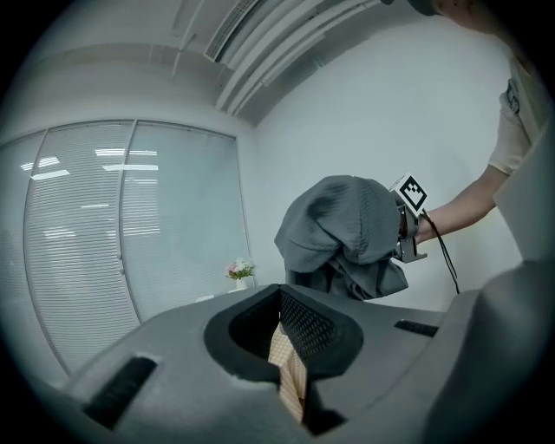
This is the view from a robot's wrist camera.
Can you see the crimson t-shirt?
No
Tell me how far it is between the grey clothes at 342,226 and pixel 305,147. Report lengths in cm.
122.4 centimetres
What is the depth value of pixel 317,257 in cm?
16.8 centimetres
